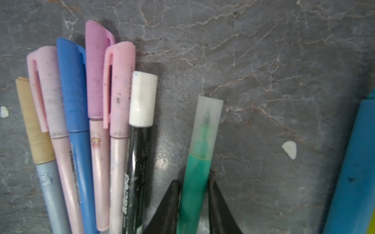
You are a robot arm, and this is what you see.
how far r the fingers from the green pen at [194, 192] I estimate 0.4 in.
